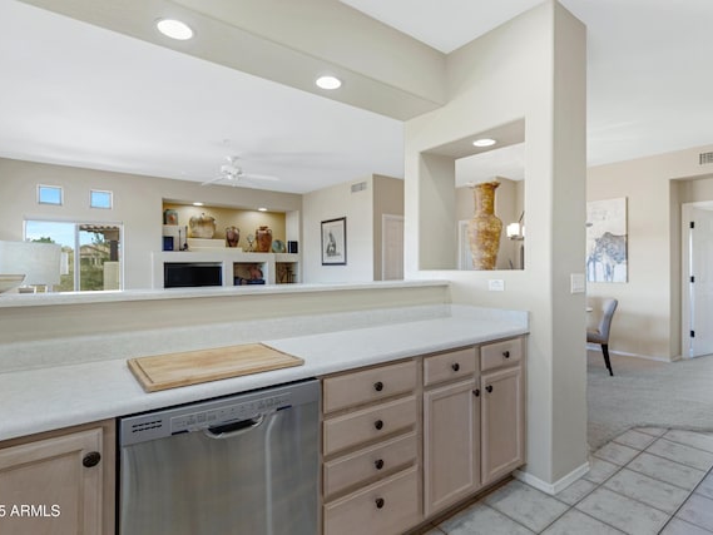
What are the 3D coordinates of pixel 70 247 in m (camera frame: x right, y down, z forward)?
(-4.41, -0.31, 6.19)

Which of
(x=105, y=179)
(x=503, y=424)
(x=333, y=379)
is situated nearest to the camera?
(x=333, y=379)

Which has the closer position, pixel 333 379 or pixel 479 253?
pixel 333 379

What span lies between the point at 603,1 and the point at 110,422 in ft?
10.2

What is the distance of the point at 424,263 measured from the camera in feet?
9.98

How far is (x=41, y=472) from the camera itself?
107 cm

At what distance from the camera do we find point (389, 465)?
5.52 ft

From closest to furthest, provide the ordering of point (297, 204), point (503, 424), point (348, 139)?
point (503, 424) < point (348, 139) < point (297, 204)

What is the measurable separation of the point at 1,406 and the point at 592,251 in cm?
657

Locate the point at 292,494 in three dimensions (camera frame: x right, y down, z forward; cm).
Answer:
(-23, 83, 143)

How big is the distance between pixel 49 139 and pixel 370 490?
5442 millimetres

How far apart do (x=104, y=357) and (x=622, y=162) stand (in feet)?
21.2

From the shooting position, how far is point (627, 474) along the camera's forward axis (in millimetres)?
2321

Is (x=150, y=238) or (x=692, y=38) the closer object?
(x=692, y=38)

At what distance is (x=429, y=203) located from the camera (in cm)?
306

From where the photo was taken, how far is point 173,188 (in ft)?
22.5

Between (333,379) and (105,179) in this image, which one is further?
(105,179)

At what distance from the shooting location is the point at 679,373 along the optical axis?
438cm

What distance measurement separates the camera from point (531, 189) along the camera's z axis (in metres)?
2.24

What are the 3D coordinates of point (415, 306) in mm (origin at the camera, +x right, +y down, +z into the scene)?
(407, 266, 2643)

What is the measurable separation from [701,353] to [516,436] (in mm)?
4910

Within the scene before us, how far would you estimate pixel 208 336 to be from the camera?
186cm

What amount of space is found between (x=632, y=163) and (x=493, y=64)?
165 inches
